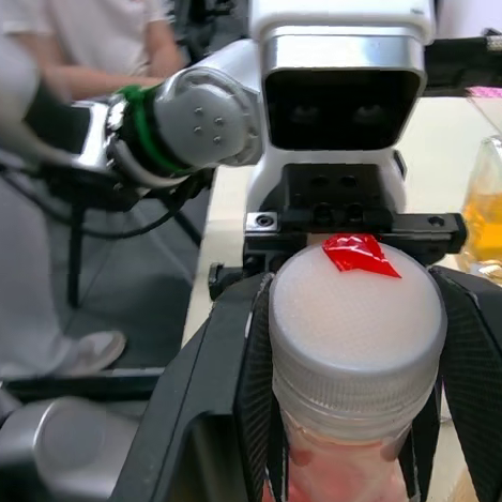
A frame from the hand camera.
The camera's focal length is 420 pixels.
Give your best guess for how wide the white cap is. In centimeters, please. No need to be exact. Answer: 3 centimeters.
Tell me how far it is between the white cap and the person. In centimeters, please. No need to be exact. Answer: 113 centimeters.
